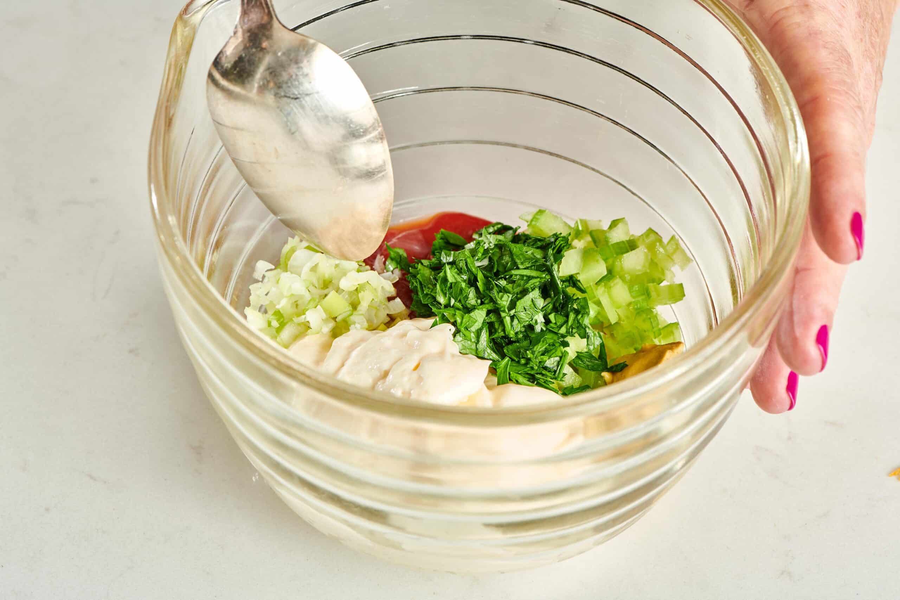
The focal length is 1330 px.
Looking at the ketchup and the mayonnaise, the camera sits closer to the mayonnaise.
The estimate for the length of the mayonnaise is 6 cm.
